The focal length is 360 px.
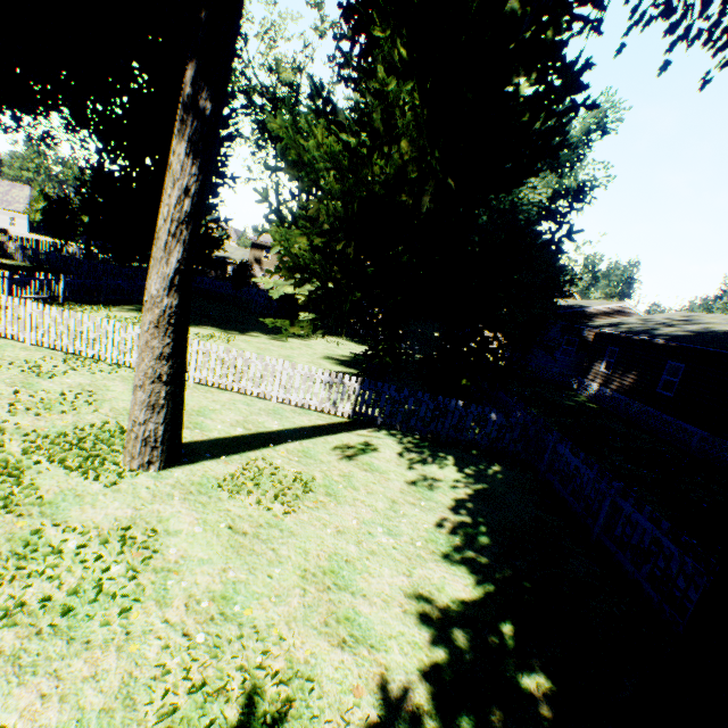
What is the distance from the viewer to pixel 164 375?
591cm

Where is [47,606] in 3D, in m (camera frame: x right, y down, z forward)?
(-3.19, 2.44, 3.66)

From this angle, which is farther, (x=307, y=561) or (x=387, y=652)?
(x=307, y=561)

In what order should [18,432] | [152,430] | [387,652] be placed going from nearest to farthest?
1. [387,652]
2. [152,430]
3. [18,432]

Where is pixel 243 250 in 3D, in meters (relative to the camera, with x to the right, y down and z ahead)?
(-20.18, -19.04, 61.22)

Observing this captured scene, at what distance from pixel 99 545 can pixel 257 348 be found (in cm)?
1287

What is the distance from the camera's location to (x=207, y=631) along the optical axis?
3.77 metres

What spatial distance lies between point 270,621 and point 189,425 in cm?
517

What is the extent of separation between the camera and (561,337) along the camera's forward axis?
2666 centimetres

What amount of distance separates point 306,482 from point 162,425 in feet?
8.86

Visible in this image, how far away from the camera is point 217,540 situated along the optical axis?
197 inches

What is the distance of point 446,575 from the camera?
17.5ft

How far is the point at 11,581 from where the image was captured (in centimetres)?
382

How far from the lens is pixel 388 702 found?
3498 millimetres

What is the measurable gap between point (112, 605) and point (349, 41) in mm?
16366

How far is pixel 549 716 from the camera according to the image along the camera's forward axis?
3.72 metres

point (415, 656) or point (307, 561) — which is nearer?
point (415, 656)

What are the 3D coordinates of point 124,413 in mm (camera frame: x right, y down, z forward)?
(-5260, 1087, 7996)

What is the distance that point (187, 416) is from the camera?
27.9 feet

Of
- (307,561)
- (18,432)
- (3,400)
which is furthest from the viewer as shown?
(3,400)

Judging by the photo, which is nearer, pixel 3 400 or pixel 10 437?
pixel 10 437

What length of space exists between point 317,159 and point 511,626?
39.4 ft

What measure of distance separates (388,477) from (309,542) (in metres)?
2.77
